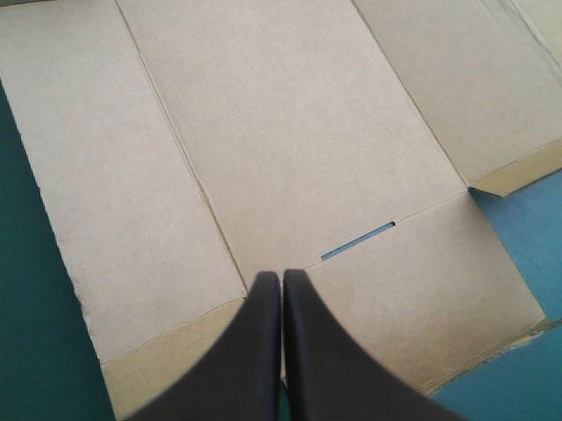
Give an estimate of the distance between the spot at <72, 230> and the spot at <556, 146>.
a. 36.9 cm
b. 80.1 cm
a
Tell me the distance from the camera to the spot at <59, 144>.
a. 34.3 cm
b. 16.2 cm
a
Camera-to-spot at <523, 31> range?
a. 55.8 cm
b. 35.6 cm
b
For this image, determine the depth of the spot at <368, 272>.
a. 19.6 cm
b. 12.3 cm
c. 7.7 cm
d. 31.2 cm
d
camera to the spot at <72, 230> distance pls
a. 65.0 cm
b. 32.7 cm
b
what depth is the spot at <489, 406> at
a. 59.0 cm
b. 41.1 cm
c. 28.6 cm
c
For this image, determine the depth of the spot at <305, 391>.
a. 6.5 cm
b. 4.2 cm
a
